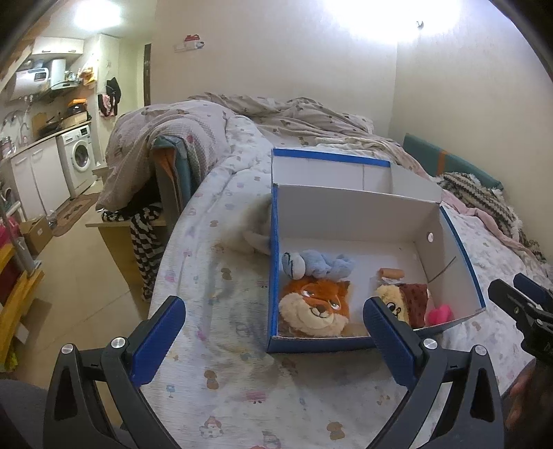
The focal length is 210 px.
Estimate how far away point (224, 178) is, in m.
0.626
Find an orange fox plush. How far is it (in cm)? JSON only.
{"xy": [314, 306], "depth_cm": 25.8}
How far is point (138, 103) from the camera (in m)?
2.649
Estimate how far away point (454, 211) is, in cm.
71.1
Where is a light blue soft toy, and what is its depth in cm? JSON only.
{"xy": [310, 262], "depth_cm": 30.3}
